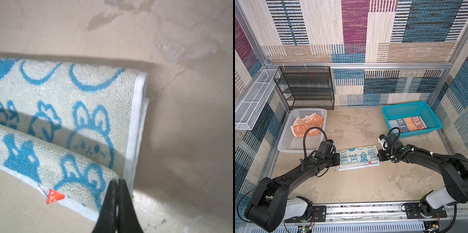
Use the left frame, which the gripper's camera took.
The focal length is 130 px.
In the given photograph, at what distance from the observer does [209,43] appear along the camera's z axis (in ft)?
0.331

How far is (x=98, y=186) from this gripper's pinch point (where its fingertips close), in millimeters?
13

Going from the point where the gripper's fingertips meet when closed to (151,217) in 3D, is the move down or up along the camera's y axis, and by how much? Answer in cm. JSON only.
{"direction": "down", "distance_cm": 3.4}

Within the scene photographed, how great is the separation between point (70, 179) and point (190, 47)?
0.139 metres

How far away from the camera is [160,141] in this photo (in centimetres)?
11.3

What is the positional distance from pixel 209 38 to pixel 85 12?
119 millimetres

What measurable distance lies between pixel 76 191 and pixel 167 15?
0.512 feet

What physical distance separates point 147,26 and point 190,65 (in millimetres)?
50

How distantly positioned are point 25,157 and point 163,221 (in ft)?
0.436

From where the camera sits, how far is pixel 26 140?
118 mm

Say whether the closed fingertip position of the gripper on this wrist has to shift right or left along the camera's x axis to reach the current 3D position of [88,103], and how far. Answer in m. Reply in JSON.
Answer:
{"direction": "left", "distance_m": 0.023}

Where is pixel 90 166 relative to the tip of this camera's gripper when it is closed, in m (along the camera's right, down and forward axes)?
(-0.019, -0.014, 0.005)

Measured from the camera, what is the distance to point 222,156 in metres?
0.099

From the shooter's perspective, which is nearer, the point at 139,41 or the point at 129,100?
the point at 129,100

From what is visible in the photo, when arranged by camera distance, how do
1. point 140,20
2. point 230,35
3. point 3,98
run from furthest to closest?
point 3,98 → point 140,20 → point 230,35

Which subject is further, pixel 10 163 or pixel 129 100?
pixel 10 163

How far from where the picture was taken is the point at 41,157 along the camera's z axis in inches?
4.44

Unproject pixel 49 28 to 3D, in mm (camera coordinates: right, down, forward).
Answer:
(-79, -97, 152)

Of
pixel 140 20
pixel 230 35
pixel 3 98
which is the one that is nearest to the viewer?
pixel 230 35

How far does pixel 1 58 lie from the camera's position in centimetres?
14.8

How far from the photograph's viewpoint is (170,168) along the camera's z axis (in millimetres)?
111

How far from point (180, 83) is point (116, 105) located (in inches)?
2.19

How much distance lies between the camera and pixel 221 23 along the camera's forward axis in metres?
0.098

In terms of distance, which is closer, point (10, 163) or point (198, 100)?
point (198, 100)

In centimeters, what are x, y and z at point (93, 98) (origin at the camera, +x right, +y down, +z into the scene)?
(-1.9, -1.4, 10.9)

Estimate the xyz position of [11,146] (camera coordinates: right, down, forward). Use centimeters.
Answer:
(-9.8, 2.6, 12.3)

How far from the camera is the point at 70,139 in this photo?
0.126 metres
